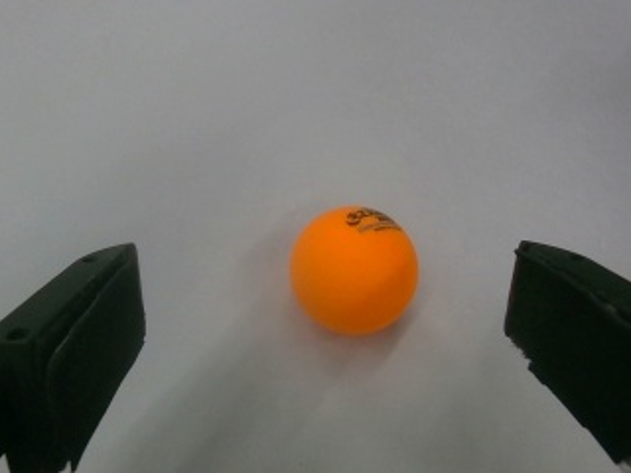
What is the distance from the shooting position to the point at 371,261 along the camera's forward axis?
12.1cm

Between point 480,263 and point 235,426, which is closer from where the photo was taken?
point 235,426

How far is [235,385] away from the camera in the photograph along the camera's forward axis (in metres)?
0.132

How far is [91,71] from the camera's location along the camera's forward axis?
200 mm

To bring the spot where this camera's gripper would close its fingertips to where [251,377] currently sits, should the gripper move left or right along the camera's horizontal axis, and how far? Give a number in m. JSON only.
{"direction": "left", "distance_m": 0.021}

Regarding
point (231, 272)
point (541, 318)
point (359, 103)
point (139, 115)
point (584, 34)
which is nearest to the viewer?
point (541, 318)

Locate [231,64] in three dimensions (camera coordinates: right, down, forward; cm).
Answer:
(-4.3, -8.9, 21.7)

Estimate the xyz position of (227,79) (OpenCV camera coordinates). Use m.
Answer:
(-0.044, -0.078, 0.209)

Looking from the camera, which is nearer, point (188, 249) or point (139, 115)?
point (188, 249)

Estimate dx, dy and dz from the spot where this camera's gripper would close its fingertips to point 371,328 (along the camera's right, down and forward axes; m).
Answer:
(0.016, 0.020, 0.014)

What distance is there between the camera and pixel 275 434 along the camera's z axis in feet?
0.414

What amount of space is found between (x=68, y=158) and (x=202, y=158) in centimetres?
5.5

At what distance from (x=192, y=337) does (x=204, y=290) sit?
0.017 m

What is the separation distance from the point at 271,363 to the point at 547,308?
0.286ft

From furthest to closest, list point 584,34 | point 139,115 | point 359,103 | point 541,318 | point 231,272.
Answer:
1. point 584,34
2. point 359,103
3. point 139,115
4. point 231,272
5. point 541,318

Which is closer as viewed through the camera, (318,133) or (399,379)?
(399,379)

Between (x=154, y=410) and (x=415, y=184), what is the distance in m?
0.134

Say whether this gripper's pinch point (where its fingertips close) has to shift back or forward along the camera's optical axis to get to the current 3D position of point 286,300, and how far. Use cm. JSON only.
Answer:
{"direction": "forward", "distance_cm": 3.6}

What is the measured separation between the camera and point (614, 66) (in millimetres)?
261

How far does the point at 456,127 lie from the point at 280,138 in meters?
0.087

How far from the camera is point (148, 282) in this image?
0.479 ft

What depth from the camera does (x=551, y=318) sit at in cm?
7.4

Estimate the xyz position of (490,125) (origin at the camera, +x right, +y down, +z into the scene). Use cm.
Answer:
(8.5, -5.5, 21.7)

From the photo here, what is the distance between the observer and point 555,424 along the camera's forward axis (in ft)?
0.462

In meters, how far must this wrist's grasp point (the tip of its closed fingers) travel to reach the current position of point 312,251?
0.012

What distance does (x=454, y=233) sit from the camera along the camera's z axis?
177 mm

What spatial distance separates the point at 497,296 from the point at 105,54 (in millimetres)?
213
